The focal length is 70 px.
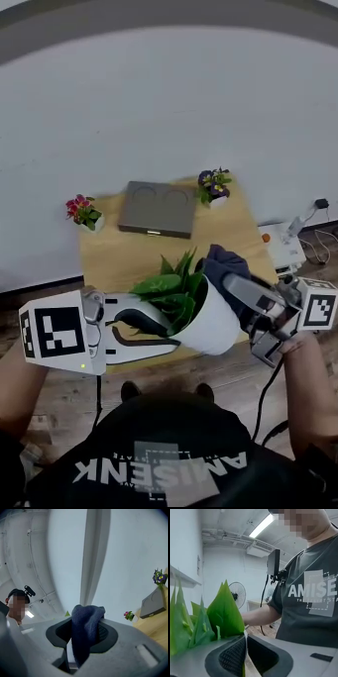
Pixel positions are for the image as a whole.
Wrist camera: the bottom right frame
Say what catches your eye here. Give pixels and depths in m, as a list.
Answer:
- leaves (210, 616): 0.091 m

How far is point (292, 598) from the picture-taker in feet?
0.621

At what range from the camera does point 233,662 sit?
0.059 m

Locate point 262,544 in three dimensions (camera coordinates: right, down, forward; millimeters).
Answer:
(347, -1871, 2483)

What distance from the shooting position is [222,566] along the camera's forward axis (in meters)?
2.508

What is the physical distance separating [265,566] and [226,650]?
3766 mm

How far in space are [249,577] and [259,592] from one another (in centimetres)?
83.9

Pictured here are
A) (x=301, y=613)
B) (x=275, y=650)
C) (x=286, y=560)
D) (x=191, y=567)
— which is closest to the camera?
(x=275, y=650)

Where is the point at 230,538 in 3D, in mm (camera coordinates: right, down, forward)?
(-762, -1921, 2114)

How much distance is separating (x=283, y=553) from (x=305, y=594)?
3.625 m

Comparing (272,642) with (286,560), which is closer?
(272,642)

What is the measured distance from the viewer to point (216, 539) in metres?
2.000

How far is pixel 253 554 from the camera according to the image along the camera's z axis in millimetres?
2946

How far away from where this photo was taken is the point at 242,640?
8.4 centimetres

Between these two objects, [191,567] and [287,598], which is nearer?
[287,598]

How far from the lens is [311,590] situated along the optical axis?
0.148m

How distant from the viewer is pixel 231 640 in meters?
0.074

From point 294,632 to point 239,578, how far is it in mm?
2876
